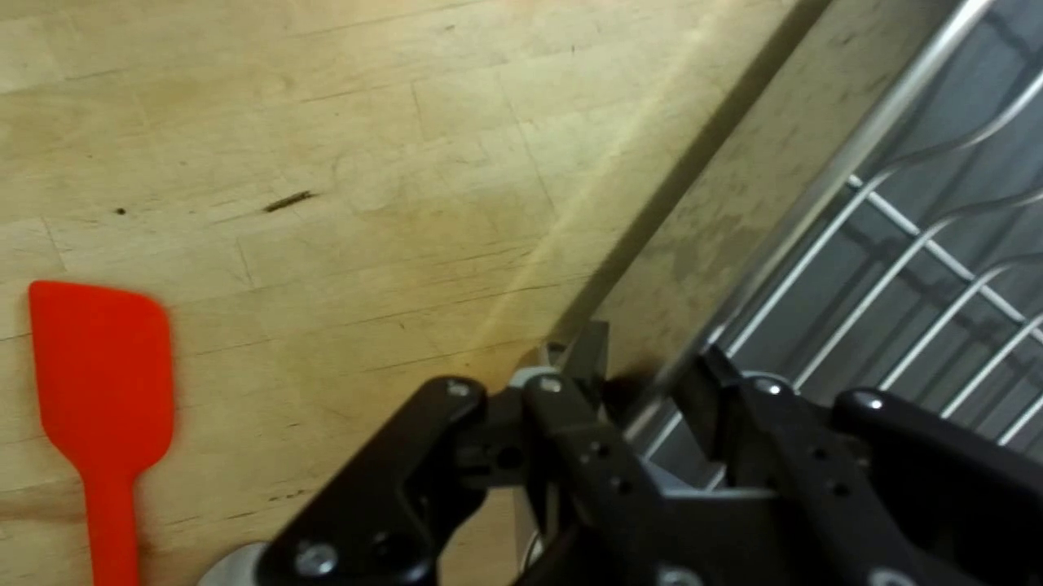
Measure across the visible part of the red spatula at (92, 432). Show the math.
Actual size: about 5.4 cm
Endpoints: (46, 436), (174, 427)
Size in pixels = sqrt((174 - 46)^2 + (436 - 427)^2) = 128 px
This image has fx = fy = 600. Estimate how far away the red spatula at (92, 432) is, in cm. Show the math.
Depth = focal length * actual size / size in pixels = 600 * 5.4 / 128 = 25.3 cm
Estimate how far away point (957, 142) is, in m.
0.230
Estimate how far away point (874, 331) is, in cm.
25.5
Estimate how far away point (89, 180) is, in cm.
23.7
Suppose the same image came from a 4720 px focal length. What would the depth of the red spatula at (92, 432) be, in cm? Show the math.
Depth = focal length * actual size / size in pixels = 4720 * 5.4 / 128 = 199.1 cm
